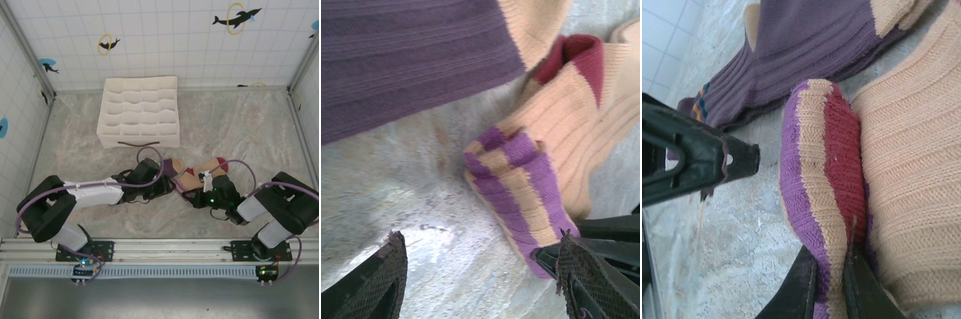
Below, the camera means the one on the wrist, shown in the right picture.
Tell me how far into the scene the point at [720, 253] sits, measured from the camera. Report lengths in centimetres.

Approximately 19.7 centimetres.

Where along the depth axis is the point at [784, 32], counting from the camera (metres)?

Approximately 0.175 metres.

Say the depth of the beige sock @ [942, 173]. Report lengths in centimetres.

Approximately 7.2 centimetres.

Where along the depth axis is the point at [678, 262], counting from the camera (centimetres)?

Approximately 26.1 centimetres.

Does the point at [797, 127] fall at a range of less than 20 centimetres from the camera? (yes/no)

Yes.

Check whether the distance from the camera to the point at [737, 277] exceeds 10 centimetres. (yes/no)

Yes.

